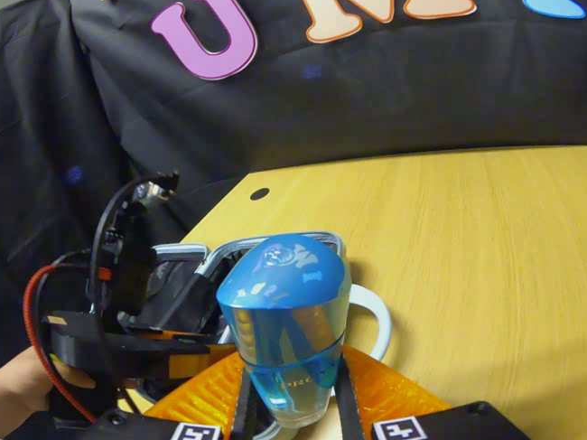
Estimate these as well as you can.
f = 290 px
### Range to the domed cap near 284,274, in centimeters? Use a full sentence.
In camera coordinates, the domed cap near 284,274 has a depth of 8cm.

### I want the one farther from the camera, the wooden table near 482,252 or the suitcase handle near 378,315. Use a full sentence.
Of the wooden table near 482,252 and the suitcase handle near 378,315, the one with the larger depth is the wooden table.

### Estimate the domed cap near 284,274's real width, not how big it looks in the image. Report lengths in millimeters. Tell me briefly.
The domed cap near 284,274 has a width of 36mm.

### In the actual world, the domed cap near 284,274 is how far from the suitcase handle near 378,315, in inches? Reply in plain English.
Straight-line distance, the domed cap near 284,274 to the suitcase handle near 378,315: 10in.

